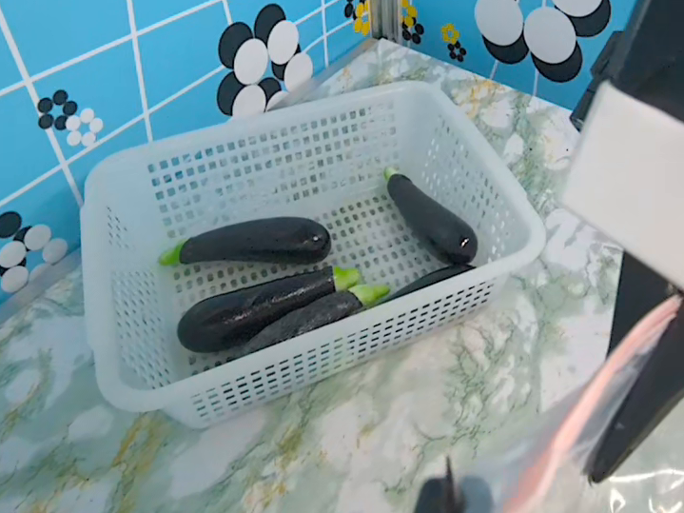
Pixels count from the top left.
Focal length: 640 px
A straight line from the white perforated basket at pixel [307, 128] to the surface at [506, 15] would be 0.386 meters long.
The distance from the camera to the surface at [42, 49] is 0.606 meters.
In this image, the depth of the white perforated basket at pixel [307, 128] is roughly 0.663 meters.
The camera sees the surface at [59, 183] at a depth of 0.682 meters.
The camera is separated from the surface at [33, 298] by 0.678 meters.
